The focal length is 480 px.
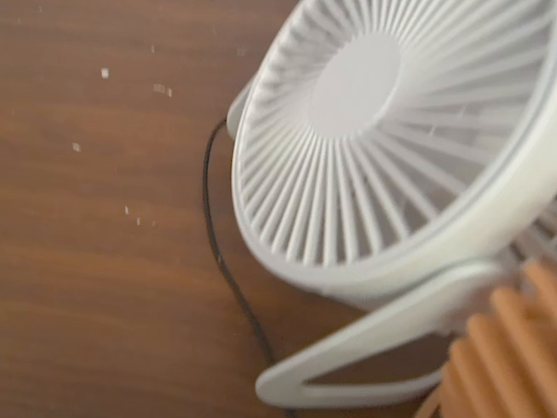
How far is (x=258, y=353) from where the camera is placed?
0.211m

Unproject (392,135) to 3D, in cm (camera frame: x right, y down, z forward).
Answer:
(3.4, -2.2, 16.1)

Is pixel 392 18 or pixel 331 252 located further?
pixel 392 18

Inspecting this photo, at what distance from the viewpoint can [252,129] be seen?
0.668ft

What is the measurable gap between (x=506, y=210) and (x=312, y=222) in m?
0.057

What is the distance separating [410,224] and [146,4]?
13.00 inches

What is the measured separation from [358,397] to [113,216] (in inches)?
5.41

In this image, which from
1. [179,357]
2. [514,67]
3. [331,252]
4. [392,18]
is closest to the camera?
[514,67]

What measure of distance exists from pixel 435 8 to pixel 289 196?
7.4 centimetres

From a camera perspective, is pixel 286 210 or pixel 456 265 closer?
pixel 456 265

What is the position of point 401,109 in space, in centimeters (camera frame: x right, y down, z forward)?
(3.7, -3.0, 15.9)

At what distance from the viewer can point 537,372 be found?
0.111m

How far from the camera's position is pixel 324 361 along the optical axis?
16.1cm

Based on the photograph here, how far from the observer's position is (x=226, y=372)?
204mm

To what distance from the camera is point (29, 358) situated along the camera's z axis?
190mm

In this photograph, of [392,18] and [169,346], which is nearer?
[392,18]

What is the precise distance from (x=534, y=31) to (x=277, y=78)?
9.9 centimetres

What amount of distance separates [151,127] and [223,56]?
0.092 meters

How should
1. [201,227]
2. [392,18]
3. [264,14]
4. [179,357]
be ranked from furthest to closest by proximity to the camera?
[264,14]
[201,227]
[179,357]
[392,18]

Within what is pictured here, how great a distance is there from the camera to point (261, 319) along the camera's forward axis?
22.1 cm

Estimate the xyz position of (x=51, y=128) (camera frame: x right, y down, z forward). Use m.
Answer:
(-0.142, -0.046, 0.277)

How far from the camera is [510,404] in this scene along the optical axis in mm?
115

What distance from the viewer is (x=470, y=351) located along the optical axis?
13.0 cm
